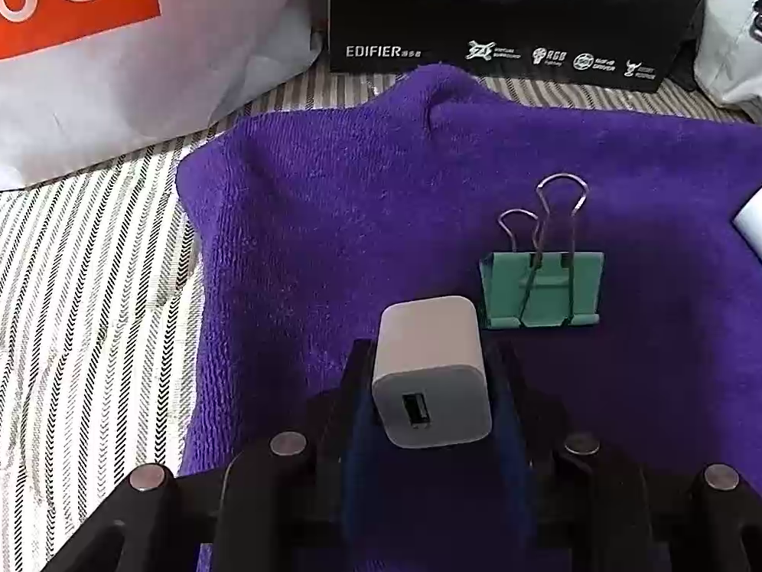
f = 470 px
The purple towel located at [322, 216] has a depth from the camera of 16.4 cm.
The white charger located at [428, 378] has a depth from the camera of 10.0 cm.
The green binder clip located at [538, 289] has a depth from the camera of 15.6 cm.
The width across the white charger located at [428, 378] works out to 2.5 cm.
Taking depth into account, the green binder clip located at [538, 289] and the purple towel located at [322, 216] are 7.9 cm apart.
